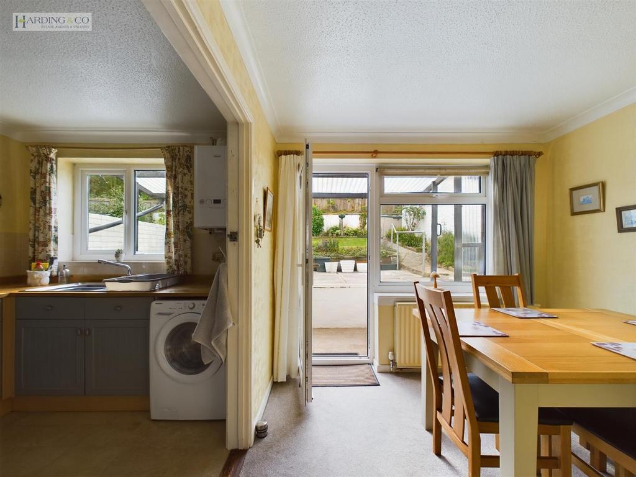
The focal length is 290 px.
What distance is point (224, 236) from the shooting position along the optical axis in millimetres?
2801

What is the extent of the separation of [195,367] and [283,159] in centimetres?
195

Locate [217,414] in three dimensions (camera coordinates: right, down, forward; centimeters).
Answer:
(-72, 126, 208)

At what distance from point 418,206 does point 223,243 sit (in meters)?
2.12

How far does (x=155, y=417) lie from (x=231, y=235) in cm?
148

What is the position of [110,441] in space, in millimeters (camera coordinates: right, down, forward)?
(-1357, 1325, 1893)

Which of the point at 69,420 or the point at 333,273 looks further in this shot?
the point at 333,273

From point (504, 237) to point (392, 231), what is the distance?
107cm

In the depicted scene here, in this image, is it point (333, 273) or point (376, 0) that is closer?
point (376, 0)

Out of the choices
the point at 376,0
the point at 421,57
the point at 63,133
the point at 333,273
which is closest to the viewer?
the point at 376,0

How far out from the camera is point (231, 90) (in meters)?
1.47

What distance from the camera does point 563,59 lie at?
1.80 m

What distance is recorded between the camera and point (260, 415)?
212 cm

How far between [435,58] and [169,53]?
158 cm

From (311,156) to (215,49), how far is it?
1198 millimetres

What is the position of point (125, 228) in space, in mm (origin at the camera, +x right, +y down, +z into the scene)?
(-1992, -100, 3002)

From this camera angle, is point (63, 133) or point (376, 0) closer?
point (376, 0)

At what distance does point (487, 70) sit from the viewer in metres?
1.89

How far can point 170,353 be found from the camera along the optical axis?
2082 mm

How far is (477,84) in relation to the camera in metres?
2.06

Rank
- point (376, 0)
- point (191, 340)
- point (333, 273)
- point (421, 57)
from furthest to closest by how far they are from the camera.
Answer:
1. point (333, 273)
2. point (191, 340)
3. point (421, 57)
4. point (376, 0)

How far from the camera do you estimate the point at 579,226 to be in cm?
260

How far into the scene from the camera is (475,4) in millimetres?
1383
